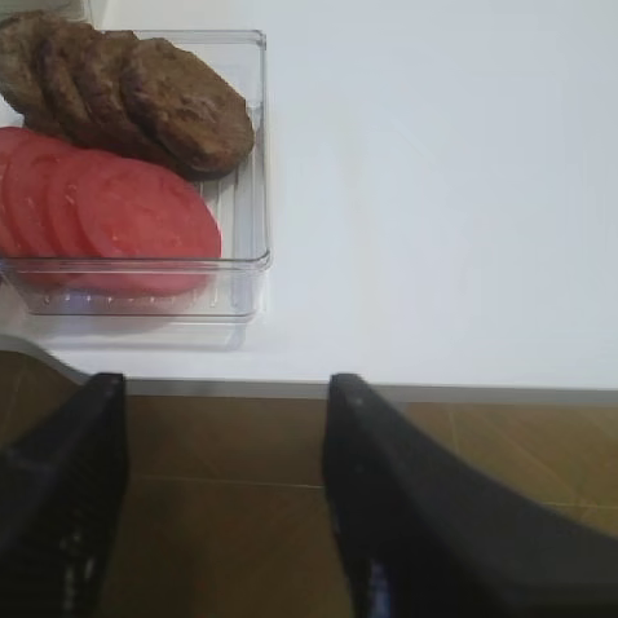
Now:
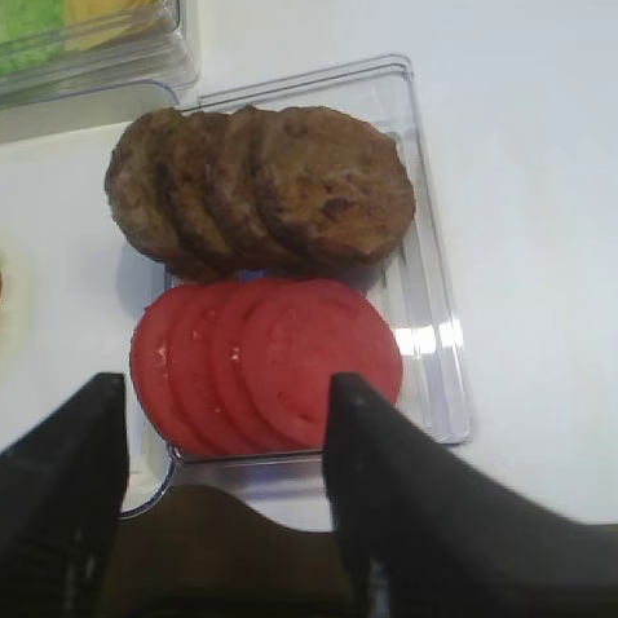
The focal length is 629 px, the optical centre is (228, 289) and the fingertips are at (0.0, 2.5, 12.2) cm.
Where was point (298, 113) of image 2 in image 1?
[169, 44]
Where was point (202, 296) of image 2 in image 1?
[50, 144]
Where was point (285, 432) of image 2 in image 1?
[103, 253]
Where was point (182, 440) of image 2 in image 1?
[1, 238]
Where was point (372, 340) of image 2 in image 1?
[199, 227]
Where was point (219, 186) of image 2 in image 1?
[89, 63]
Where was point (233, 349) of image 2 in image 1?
[70, 186]
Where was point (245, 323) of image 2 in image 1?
[86, 171]
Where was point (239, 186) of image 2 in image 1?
[108, 70]
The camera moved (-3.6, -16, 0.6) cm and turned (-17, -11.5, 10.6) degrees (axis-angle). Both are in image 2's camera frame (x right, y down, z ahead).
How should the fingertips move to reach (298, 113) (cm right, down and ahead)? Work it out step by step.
Match in image 1: (169, 44)
Lens distortion: small
Corrected for the turn = (169, 44) rotated by (17, 11.5, -10.6) degrees = (225, -197)
Parallax in y = -197 - 113 = -310 px
Pixels from centre = -197 - 289 = -486 px
Depth = (focal length × move down - pixels from centre × move ahead) / parallax = (629 × (-16) - (-486) × 0.6) / (-310) = (-10064 - (-291.6)) / (-310) = -9772.4 / (-310) = 31.5 cm
Right of the camera = (x - centre x) × depth / focal length = (298 - 228) × 31.5 / 629 = 3.5 cm
Down from the camera = (y - centre y) × depth / focal length = (113 - 289) × 31.5 / 629 = -8.8 cm
From the fingertips = (right, down, depth) - fingertips = (3.5, -8.8, 31.5) - (0.0, 2.5, 12.2) = (3.5, -11.3, 19.3) cm
Between the fingers? no
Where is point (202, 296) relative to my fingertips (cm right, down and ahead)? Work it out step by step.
Match in image 1: (50, 144)
Lens distortion: small
Corrected for the turn = (50, 144) rotated by (17, 11.5, -10.6) degrees = (126, -34)
Parallax in y = -34 - 296 = -330 px
Pixels from centre = -34 - 289 = -323 px
Depth = (focal length × move down - pixels from centre × move ahead) / parallax = (629 × (-16) - (-323) × 0.6) / (-330) = (-10064 - (-193.8)) / (-330) = -9870.2 / (-330) = 29.9 cm
Right of the camera = (x - centre x) × depth / focal length = (202 - 228) × 29.9 / 629 = -1.2 cm
Down from the camera = (y - centre y) × depth / focal length = (296 - 289) × 29.9 / 629 = 0.3 cm
From the fingertips = (right, down, depth) - fingertips = (-1.2, 0.3, 29.9) - (0.0, 2.5, 12.2) = (-1.2, -2.2, 17.7) cm
Between the fingers? no
